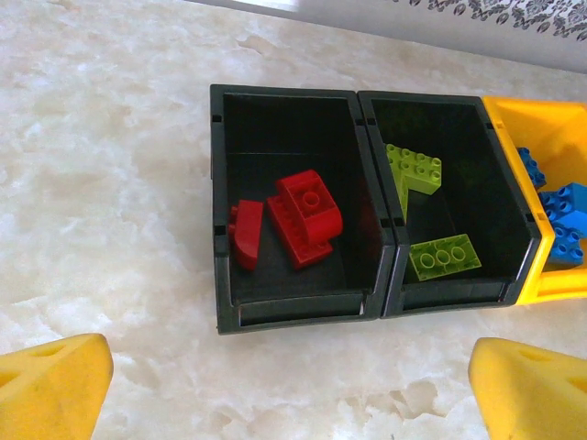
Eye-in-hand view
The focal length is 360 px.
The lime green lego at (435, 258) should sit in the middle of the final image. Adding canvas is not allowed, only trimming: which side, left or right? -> left
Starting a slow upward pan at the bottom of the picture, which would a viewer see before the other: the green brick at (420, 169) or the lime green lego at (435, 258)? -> the lime green lego
